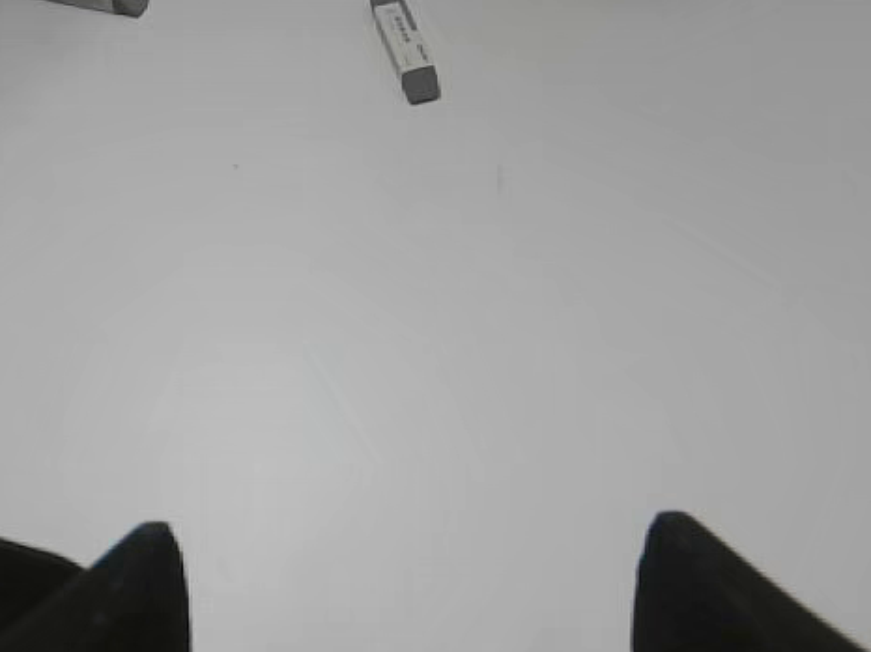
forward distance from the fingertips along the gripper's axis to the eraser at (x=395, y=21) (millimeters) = 368
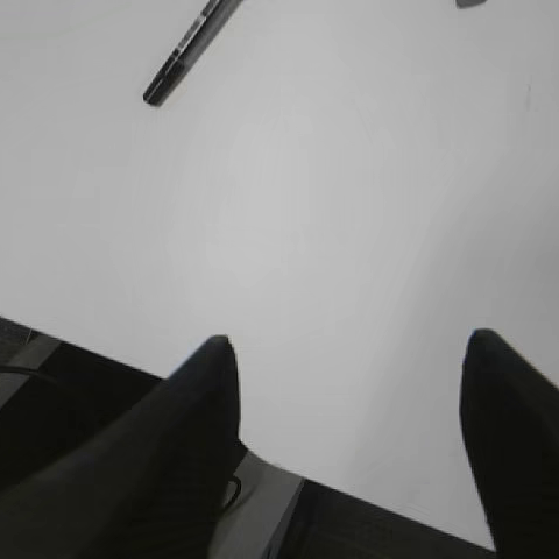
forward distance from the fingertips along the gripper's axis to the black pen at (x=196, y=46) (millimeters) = 212
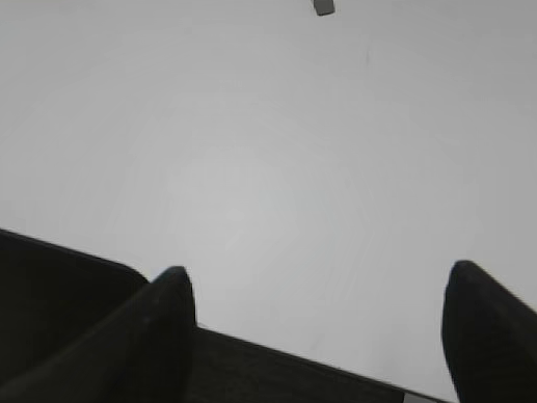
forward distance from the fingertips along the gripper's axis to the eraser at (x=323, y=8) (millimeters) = 348
